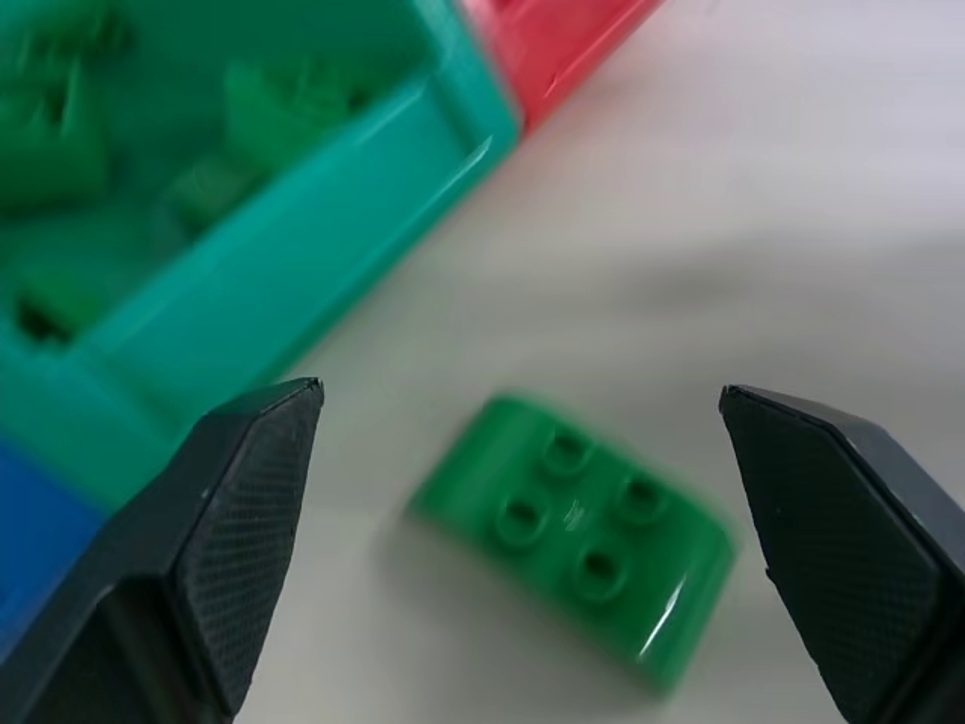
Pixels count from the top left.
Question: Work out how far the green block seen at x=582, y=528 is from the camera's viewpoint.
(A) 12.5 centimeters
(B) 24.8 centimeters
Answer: (A)

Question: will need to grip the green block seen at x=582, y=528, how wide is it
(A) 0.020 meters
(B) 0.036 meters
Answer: (B)

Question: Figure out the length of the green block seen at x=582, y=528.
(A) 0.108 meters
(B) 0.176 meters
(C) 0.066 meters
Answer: (C)

